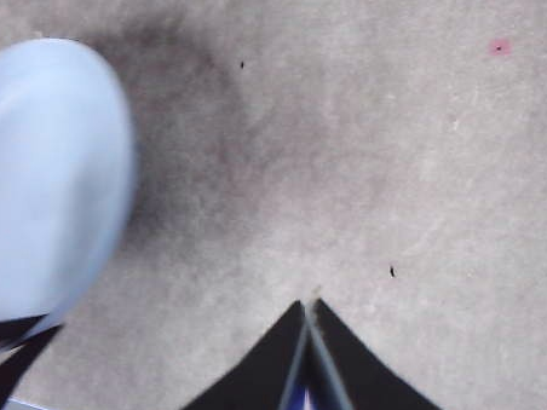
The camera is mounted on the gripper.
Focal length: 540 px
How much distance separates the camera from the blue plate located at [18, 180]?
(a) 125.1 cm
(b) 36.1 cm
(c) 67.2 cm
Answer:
(b) 36.1 cm
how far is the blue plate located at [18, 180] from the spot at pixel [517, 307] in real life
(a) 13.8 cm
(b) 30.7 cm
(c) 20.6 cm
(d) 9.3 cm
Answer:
(b) 30.7 cm
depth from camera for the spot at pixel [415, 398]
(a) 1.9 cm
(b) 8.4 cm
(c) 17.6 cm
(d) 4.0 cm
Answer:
(b) 8.4 cm
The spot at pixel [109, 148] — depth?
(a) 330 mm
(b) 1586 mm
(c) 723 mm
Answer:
(a) 330 mm
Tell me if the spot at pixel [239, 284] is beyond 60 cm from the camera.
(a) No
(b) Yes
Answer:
(a) No
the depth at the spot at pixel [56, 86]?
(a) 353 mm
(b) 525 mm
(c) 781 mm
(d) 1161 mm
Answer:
(a) 353 mm
